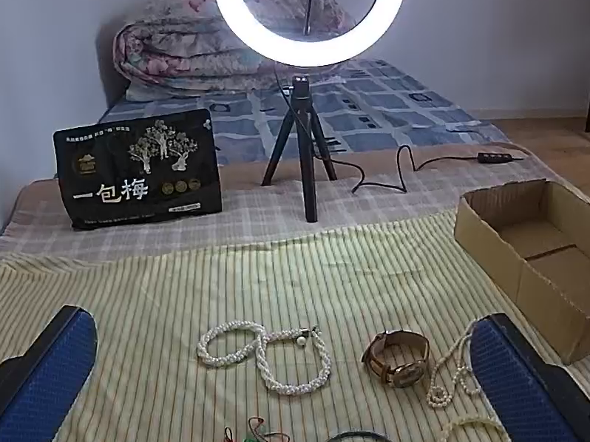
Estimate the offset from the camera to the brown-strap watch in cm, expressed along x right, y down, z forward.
(11.1, 16.2, 39.3)
